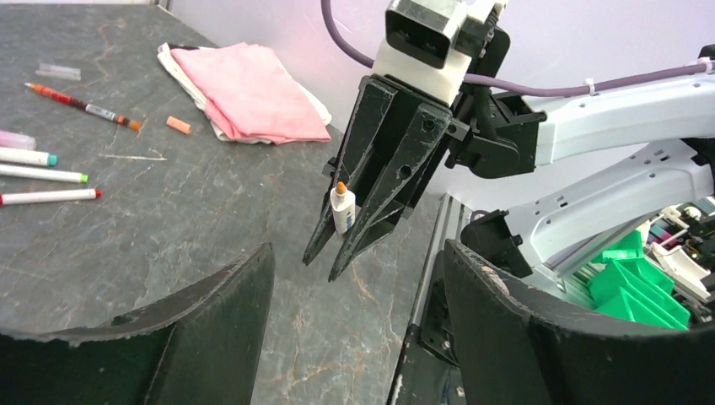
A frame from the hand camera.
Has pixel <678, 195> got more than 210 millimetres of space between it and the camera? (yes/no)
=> Yes
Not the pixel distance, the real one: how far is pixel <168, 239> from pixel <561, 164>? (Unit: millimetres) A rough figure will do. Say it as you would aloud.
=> Six hundred sixty-eight millimetres
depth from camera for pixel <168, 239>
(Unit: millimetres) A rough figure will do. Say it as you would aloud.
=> Three hundred seventy-six millimetres
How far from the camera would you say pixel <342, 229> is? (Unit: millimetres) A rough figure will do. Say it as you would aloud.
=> Two hundred twenty-three millimetres
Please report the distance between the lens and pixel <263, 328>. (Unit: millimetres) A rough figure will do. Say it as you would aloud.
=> One hundred thirty-one millimetres
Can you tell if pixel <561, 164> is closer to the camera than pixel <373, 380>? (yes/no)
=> No
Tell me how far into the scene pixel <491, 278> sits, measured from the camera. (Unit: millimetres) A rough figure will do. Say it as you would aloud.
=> One hundred millimetres
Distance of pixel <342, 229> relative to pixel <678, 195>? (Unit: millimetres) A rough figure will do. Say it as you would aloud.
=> Three hundred sixty-five millimetres
